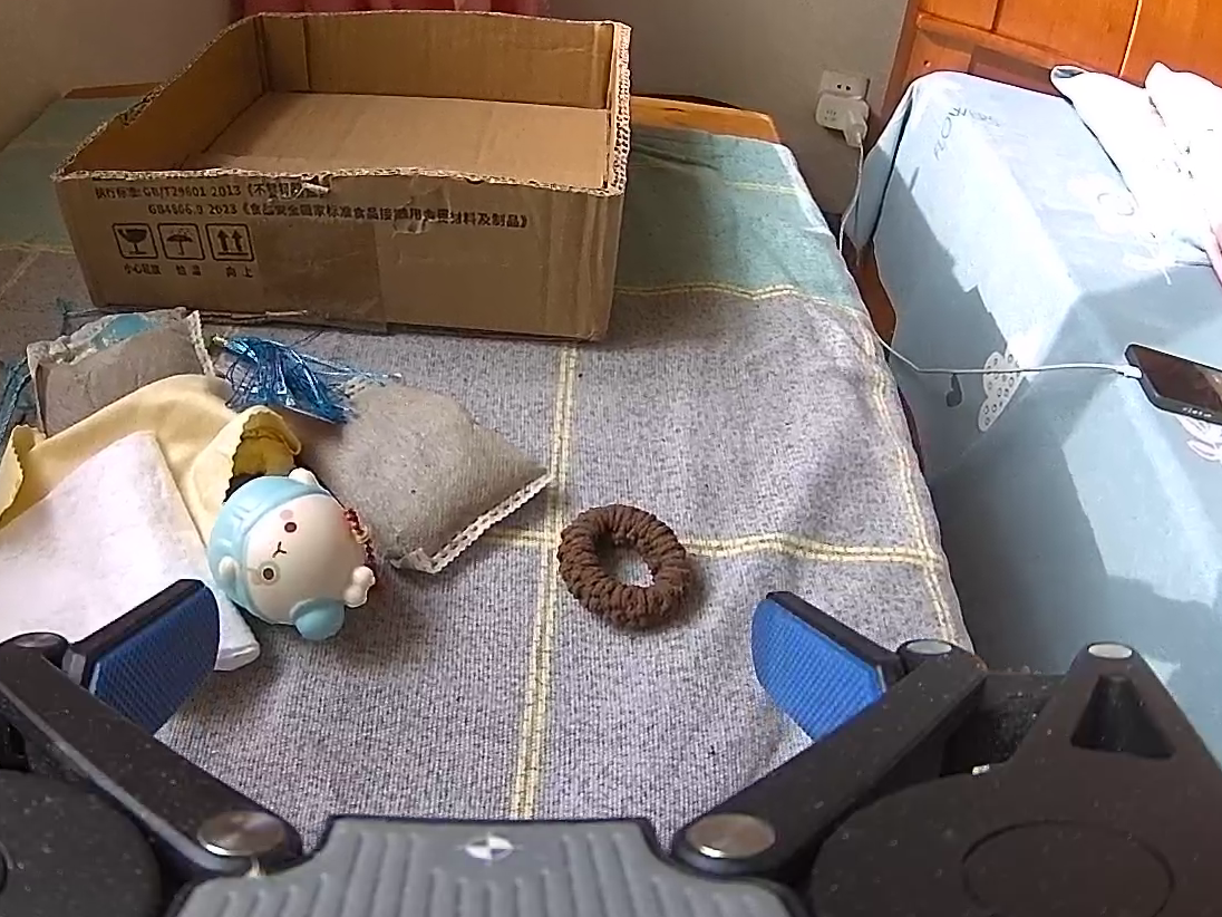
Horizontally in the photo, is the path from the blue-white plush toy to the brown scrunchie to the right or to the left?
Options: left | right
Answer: right
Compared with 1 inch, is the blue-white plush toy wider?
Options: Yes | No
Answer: Yes
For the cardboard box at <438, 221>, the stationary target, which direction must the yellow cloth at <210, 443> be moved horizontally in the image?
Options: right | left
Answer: right
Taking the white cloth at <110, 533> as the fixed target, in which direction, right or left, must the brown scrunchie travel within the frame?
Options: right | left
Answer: left
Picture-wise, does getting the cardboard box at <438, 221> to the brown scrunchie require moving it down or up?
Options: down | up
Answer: down
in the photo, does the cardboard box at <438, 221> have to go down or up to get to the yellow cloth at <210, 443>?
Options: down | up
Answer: down
